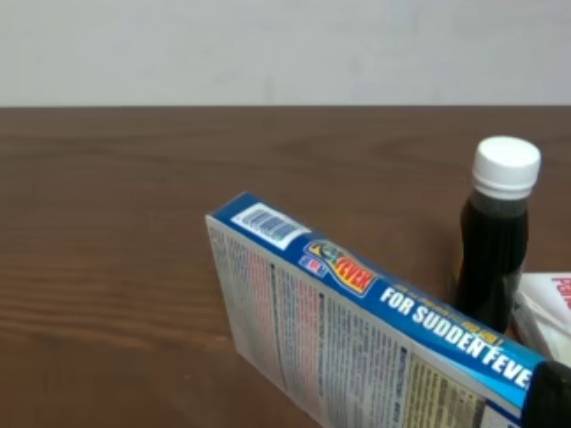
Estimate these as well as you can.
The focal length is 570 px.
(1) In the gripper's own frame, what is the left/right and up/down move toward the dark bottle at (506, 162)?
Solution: 128mm right, 34mm down.
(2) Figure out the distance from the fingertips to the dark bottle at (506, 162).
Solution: ~223mm.
